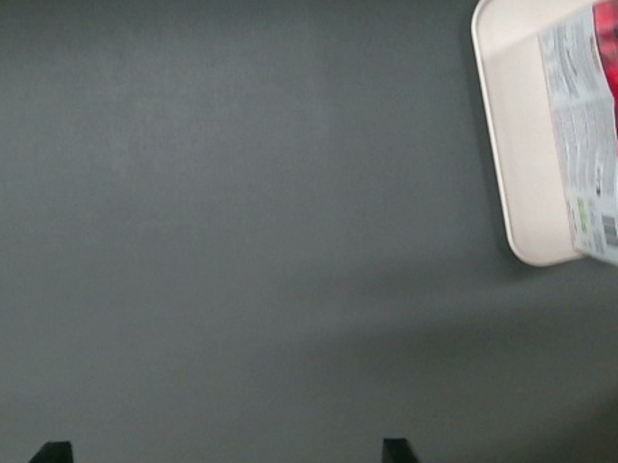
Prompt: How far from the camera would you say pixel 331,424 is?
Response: 57.7 centimeters.

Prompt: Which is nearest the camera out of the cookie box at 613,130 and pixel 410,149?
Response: The cookie box at 613,130.

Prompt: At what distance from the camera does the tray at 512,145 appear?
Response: 53.8 centimeters.

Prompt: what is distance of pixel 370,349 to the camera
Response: 56.6 centimeters.

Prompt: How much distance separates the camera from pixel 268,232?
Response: 54.6 centimeters.

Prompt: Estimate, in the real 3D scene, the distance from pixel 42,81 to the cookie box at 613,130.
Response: 51.7 centimeters.

